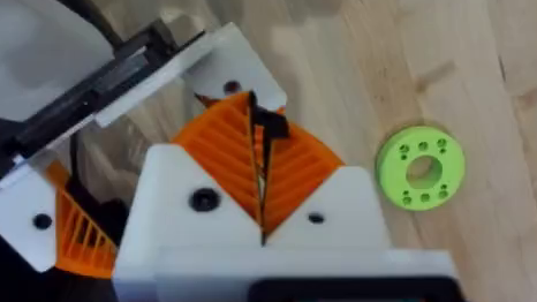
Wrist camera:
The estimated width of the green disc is 8.9cm.
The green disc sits 42.9cm from the camera.
